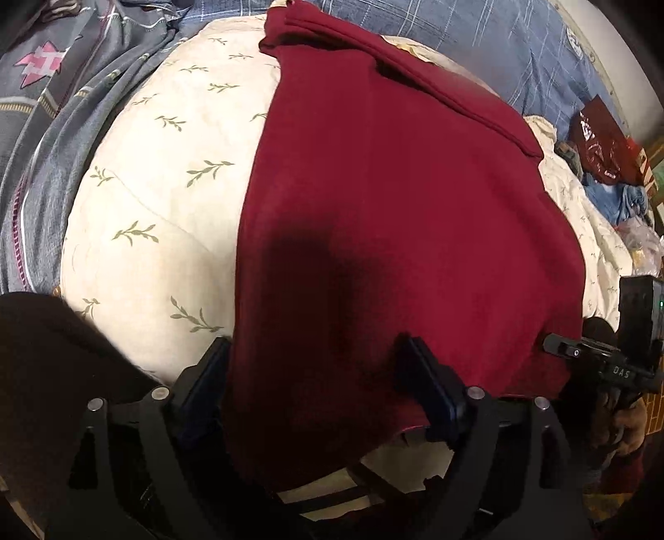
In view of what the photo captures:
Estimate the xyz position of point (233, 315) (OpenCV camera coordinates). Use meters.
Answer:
(-0.040, 0.019, 0.112)

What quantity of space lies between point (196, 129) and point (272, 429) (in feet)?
0.532

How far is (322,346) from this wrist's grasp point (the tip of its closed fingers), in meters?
0.024

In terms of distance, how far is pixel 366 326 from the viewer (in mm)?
111

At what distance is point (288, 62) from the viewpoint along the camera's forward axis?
156 mm

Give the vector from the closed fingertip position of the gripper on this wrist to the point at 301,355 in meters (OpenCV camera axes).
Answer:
(-0.008, 0.000, -0.026)

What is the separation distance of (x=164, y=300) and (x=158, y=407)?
2.20 inches

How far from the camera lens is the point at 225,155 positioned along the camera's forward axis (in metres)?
0.121

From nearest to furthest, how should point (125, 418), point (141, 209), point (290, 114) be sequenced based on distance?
point (125, 418) < point (141, 209) < point (290, 114)

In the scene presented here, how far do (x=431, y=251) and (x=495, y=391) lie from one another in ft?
0.334

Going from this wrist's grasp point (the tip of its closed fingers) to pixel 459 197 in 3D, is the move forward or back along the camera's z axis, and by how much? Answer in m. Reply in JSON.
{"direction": "forward", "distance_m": 0.024}

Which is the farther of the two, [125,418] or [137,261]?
[137,261]

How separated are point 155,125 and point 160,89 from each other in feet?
0.168

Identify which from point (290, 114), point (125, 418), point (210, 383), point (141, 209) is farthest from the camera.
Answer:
point (290, 114)

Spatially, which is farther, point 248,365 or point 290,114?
point 290,114

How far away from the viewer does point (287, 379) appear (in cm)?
10.1

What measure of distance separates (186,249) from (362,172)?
99mm

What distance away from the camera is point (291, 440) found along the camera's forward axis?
9.6 centimetres

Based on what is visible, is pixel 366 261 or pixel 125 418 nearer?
pixel 125 418

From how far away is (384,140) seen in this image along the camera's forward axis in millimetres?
149

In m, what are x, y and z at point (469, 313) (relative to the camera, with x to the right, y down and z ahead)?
(0.085, 0.023, 0.129)

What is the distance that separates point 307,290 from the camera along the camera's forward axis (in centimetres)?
11.0

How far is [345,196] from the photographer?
0.405ft

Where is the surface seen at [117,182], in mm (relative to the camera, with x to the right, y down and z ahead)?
(-111, -49, 102)

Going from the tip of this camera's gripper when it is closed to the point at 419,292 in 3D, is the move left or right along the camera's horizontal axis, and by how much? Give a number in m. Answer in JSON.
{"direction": "right", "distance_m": 0.049}

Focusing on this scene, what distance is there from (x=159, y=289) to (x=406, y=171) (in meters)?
0.153

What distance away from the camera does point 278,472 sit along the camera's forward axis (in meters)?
0.092
